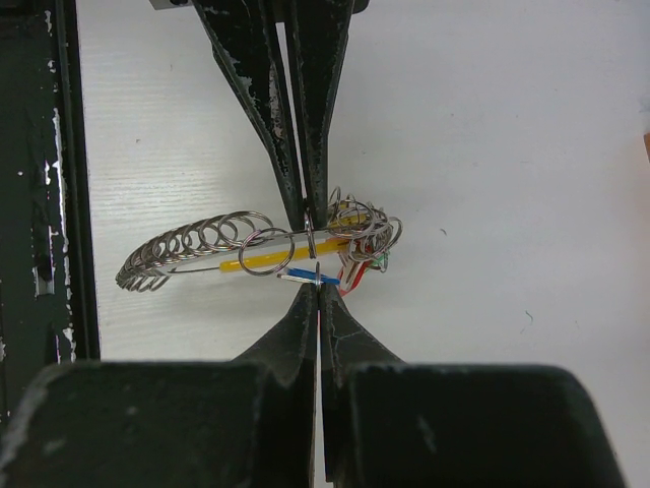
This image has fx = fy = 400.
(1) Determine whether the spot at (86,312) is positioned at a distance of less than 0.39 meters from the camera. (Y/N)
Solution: Y
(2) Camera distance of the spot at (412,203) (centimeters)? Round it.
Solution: 30 centimeters
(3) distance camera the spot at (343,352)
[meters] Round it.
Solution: 0.08 meters
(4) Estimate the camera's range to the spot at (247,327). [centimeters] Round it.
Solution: 27 centimeters
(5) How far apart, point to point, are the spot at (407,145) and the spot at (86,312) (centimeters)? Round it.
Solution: 25 centimeters
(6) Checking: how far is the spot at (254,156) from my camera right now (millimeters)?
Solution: 279 millimeters
